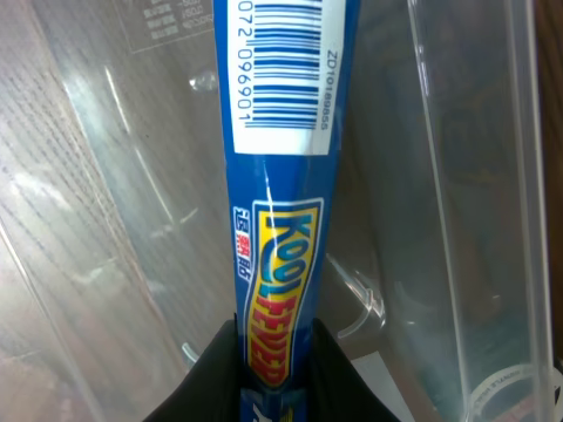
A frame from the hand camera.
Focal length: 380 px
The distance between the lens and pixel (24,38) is 14.7 cm.
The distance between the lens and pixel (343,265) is 19.2 cm.
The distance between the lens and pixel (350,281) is 19.5 cm.
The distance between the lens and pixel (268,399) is 7.7 cm.
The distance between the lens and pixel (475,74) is 17.3 cm.
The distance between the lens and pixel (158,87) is 15.8 cm.
